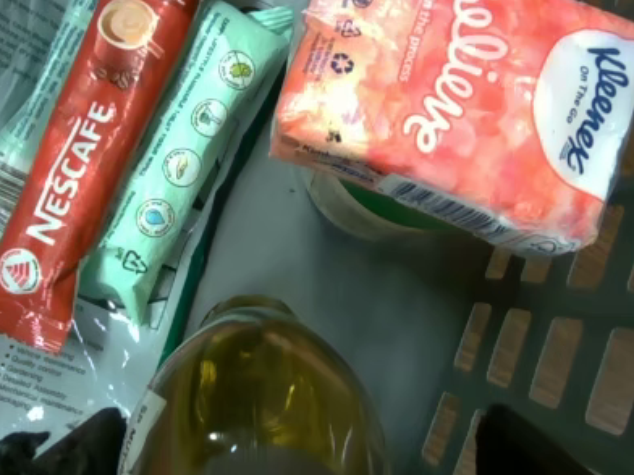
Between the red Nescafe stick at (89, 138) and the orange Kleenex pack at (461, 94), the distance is 0.11 m.
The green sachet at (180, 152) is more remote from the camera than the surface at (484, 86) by 0.06 m.
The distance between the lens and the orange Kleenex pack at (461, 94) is 0.11 m.
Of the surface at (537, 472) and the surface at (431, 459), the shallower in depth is the surface at (537, 472).
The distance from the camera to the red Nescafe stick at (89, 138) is 0.16 m.
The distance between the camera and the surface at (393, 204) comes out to 0.15 m.
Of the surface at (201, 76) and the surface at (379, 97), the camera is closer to the surface at (379, 97).
